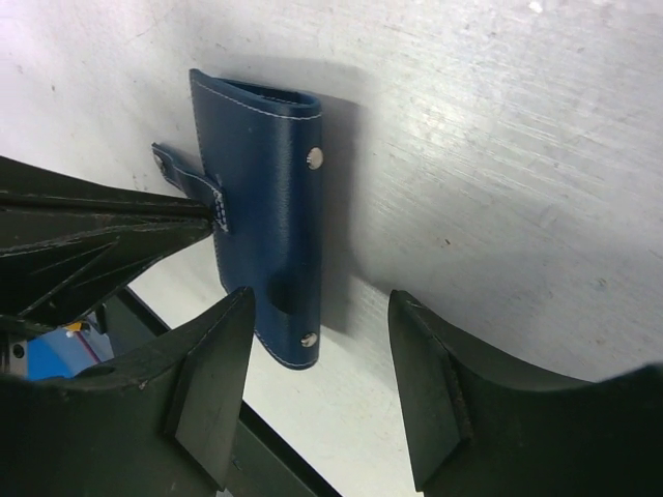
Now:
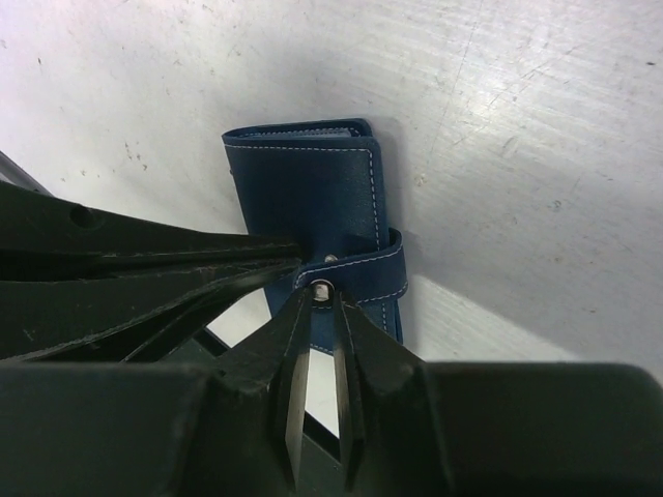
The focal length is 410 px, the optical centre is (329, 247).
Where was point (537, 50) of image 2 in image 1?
[584, 114]
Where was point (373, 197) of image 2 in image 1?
moved
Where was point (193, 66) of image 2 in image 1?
hidden
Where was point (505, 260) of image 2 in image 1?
[536, 335]
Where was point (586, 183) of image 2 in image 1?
[638, 263]
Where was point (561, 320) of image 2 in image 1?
hidden
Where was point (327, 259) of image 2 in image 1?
moved
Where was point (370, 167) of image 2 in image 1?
moved
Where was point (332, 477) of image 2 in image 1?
out of view
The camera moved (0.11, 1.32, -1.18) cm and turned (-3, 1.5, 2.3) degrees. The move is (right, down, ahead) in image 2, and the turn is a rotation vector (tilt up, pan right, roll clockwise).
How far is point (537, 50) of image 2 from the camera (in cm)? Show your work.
Match in image 1: (584, 114)
Lens distortion: small
With the camera's turn undone = (584, 114) rotated by (3, -1.5, -2.3) degrees = (568, 82)
Disparity in y = 82 − 50 = 32 px
Pixels from centre = 82 − 247 = -165 px
Depth = (focal length × move down − pixels from centre × move ahead) / disparity = (410 × 1.32 − (-165) × (-1.18)) / 32 = (541.2 − 194.7) / 32 = 346.5 / 32 = 10.8 cm
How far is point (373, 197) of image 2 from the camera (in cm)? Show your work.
Match in image 1: it moved, so can't triangulate
Estimated depth ≈ 13.9 cm
